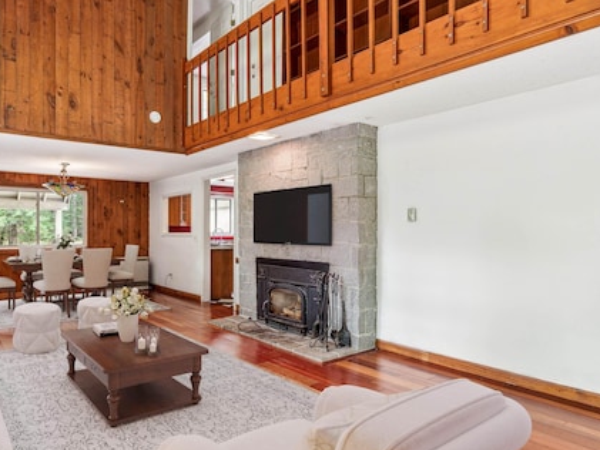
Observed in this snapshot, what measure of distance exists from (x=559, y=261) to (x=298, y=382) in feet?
6.98

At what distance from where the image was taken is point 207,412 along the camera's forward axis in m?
2.80

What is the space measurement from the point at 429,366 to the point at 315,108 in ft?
8.26

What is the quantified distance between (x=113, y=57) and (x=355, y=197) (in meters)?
3.24

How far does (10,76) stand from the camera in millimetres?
4294

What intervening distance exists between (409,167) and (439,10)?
5.09 feet

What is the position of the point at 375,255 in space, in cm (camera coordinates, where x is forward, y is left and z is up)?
(458, -75, -32)

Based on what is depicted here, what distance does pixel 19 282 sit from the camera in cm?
723

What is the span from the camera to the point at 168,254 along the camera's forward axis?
8.04 metres

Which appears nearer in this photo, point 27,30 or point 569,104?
point 569,104

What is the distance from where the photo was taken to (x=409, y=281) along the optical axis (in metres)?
4.31

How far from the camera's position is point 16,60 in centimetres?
433

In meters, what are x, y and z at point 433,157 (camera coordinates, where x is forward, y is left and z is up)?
(4.15, -1.19, 0.60)

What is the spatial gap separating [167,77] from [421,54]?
11.1 ft

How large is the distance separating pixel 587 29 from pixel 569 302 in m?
1.82

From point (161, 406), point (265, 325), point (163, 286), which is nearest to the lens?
point (161, 406)

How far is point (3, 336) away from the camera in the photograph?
4.47 metres

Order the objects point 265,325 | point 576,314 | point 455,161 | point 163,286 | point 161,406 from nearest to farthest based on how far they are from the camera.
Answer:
point 161,406 < point 576,314 < point 455,161 < point 265,325 < point 163,286

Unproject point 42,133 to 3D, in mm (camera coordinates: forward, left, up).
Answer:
(4478, 2772, 986)

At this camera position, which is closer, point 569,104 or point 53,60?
point 569,104

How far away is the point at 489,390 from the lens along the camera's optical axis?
3.70 feet

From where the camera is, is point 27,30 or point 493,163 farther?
point 27,30

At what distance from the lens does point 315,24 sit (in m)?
5.51
